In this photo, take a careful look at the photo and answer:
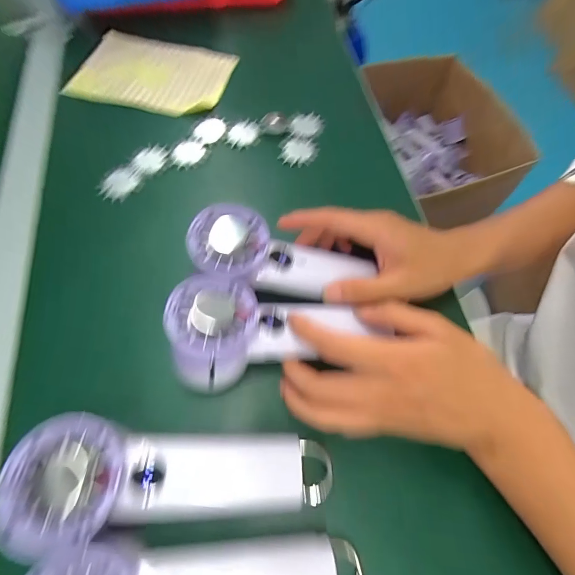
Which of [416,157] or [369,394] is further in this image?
[416,157]

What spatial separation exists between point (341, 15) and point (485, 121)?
508 mm

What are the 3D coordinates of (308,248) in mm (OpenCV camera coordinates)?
(19, -34, 300)

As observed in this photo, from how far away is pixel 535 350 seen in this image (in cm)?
31.8

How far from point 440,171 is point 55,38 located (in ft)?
3.049

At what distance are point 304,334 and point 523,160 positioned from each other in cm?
119.2

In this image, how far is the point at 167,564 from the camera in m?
0.204

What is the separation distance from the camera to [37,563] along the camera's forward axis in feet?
0.580

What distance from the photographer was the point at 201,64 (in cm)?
46.6

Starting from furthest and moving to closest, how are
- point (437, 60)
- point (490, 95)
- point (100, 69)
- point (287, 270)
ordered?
1. point (490, 95)
2. point (437, 60)
3. point (100, 69)
4. point (287, 270)

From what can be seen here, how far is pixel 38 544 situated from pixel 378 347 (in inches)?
8.81

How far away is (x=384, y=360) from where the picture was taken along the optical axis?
0.223m

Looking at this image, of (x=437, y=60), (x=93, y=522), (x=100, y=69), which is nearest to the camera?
(x=93, y=522)

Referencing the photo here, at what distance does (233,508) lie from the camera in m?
0.223

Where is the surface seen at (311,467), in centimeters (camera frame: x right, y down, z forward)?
(1.7, 12.9, 24.2)

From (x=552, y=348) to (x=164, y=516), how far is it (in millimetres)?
340

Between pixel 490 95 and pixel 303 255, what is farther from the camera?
pixel 490 95

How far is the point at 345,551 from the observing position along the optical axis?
0.230 meters

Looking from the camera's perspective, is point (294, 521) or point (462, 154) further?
point (462, 154)

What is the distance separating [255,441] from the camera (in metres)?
0.246

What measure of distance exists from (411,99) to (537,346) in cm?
95.0

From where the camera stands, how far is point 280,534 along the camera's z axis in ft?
0.740

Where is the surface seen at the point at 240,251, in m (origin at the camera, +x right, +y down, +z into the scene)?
(-0.037, -0.029, 0.271)
